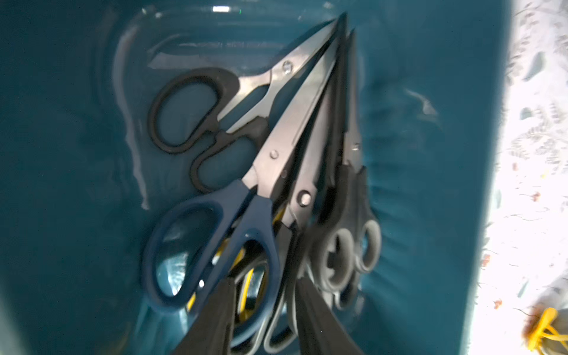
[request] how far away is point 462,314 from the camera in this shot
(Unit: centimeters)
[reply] 10.8 centimeters.
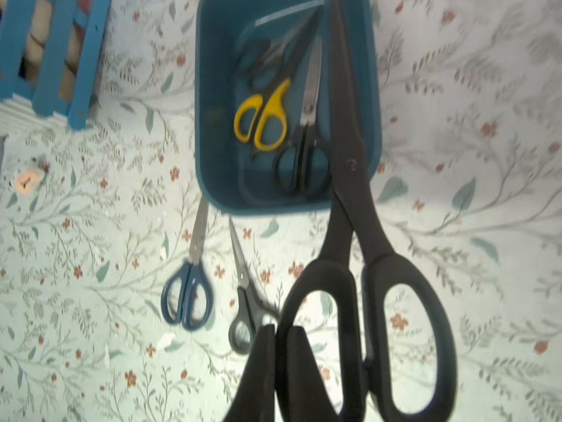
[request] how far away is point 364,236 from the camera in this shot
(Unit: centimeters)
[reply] 9.9 centimeters.
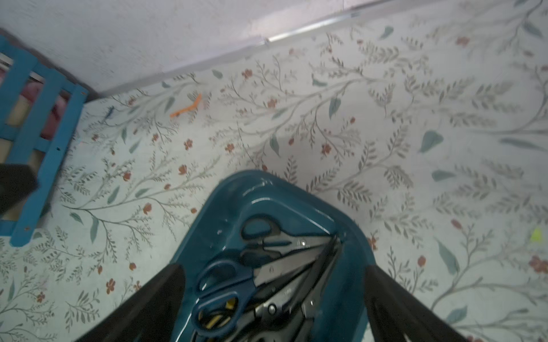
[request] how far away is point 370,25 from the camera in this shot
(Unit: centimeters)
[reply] 29.4 centimeters.
